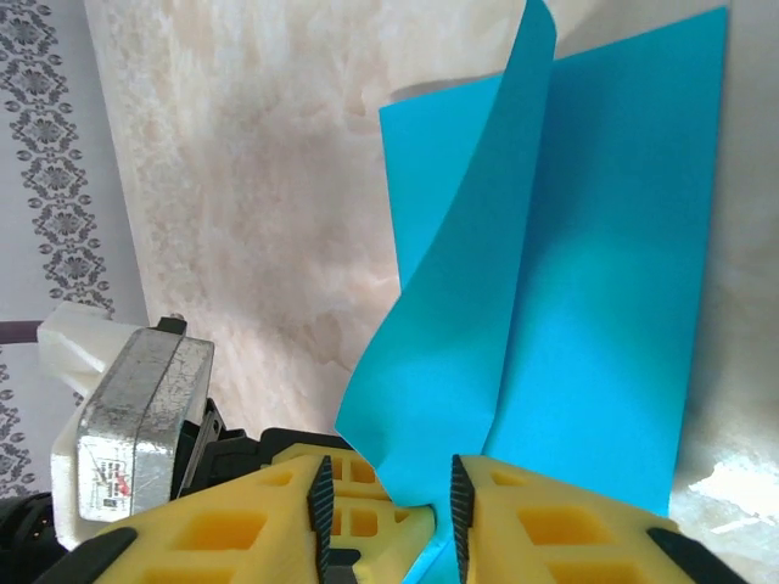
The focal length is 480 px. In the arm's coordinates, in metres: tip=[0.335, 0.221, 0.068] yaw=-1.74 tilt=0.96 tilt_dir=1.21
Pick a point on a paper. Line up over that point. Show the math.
Paper: pixel (586, 406)
Going straight down, the gripper lands at: (567, 394)
Offset right in the picture ≈ 0.005 m
Offset up in the picture ≈ -0.001 m
Picture right, in the arm's axes = (cos(yaw), sin(yaw)) = (cos(-1.74), sin(-1.74)) = (-0.168, -0.986)
Picture up, in the arm's axes = (-sin(yaw), cos(yaw)) = (0.986, -0.168)
Move = offset right · picture right + offset up · picture up = 0.005 · (-0.168, -0.986) + (-0.001) · (0.986, -0.168) = (-0.002, -0.005) m
New position = tip + move = (0.335, 0.221) + (-0.002, -0.005) = (0.333, 0.216) m
Length of the move = √((-0.002)² + (-0.005)²) = 0.005 m
Lined up already (within 0.02 m)? 0.005 < 0.02, so yes
